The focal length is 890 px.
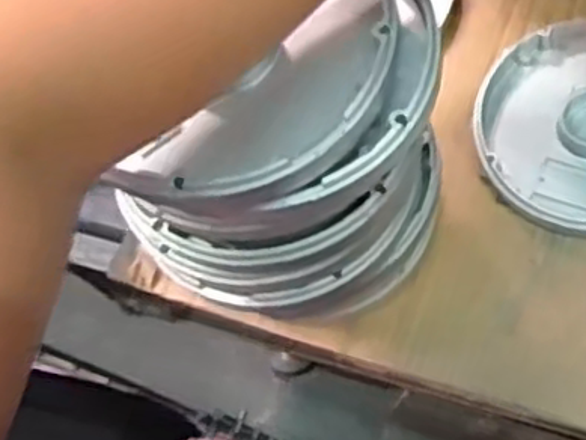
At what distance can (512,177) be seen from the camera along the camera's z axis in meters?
0.52

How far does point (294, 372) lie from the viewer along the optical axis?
1347mm

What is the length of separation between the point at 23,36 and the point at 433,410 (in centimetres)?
97.8

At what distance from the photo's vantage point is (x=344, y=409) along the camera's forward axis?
135.3 cm

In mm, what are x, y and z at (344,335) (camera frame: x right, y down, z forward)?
(31, 66, 518)

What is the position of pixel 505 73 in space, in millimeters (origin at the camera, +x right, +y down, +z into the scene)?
(132, -92, 543)

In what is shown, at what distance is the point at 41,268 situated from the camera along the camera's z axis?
27.1 cm

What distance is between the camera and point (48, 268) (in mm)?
275

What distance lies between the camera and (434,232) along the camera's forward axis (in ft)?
1.72

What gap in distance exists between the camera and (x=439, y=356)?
1.641 ft

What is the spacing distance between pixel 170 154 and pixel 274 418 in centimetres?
102.6

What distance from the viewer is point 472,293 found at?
0.51 meters

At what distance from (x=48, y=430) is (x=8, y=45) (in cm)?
29.5

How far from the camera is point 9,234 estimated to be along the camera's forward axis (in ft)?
0.83

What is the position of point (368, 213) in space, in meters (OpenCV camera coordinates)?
(0.033, -0.003, 0.390)

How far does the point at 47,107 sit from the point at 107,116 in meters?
0.02

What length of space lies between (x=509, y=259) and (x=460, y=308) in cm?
4.0

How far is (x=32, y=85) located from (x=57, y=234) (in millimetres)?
44
